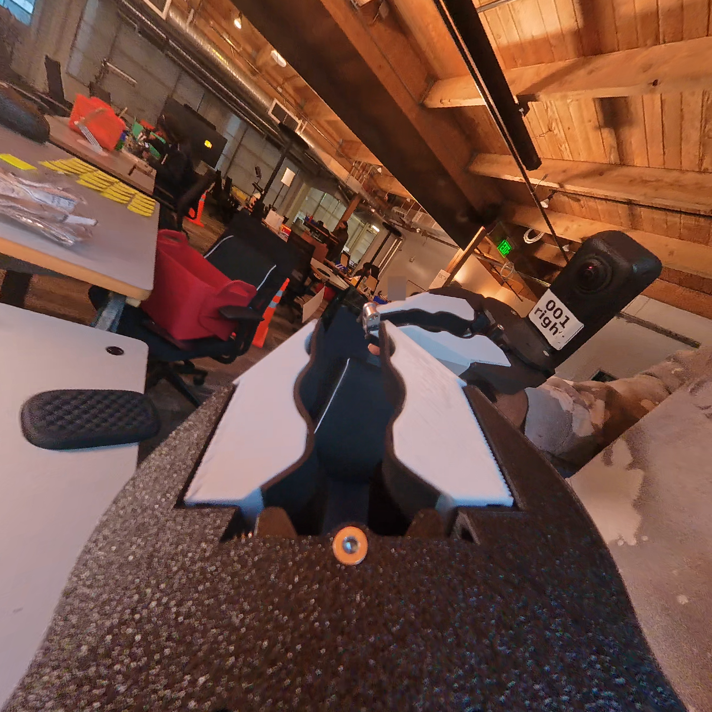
Judging from the image, how far is the surface at (658, 555) from the surface at (504, 136) (centimetres)? Roughly is fine. Reply in plain English.
Just about 406 cm.
Which has the lower depth value, the surface at (658, 555) or the surface at (16, 142)? Reply in plain English.
The surface at (658, 555) is closer.
quick q: the surface at (614, 487) under 50 cm from the cam?
yes
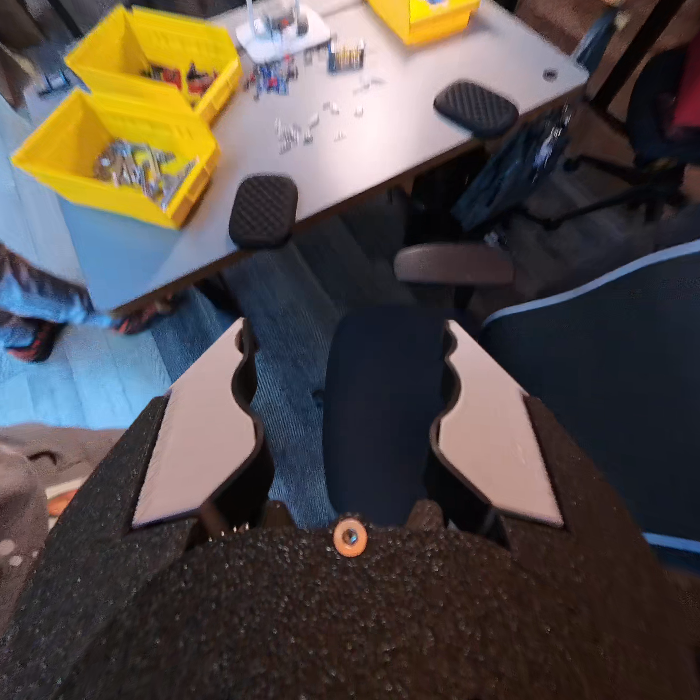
Judging from the image, how far is the surface at (602, 174) from the surface at (90, 68) (centimetres)? Roughly is fine. Reply in plain English.
Just about 199 cm.
Which has the lower depth value, the surface at (441, 454) or the surface at (90, 68)? Reply in plain English.
The surface at (441, 454) is closer.
quick q: the surface at (315, 258) under 300 cm from the cam?
yes
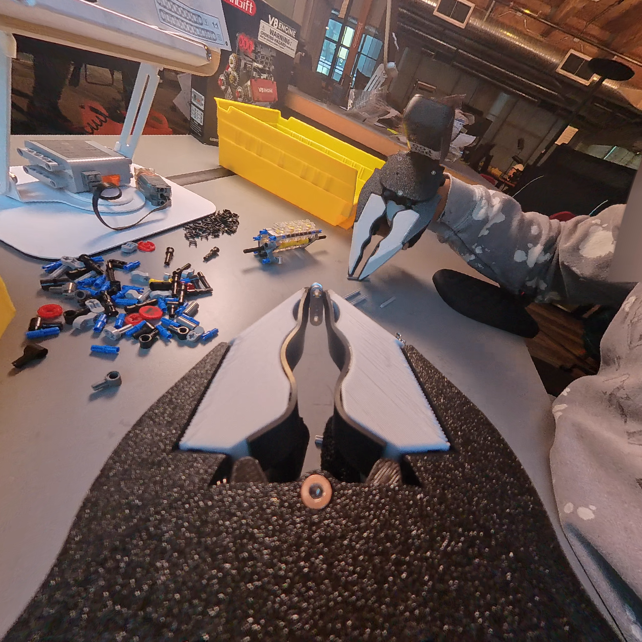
Judging from the image, how far is the surface at (26, 578) from the surface at (462, 191) (centimetres)? Roughly is fine. Reply in plain English.
Just about 50 cm.
Which has the lower depth value, the surface at (613, 54) or the surface at (255, 229)? Reply in plain English.
The surface at (255, 229) is closer.
quick q: the surface at (320, 448) under 10 cm from the cam?
no
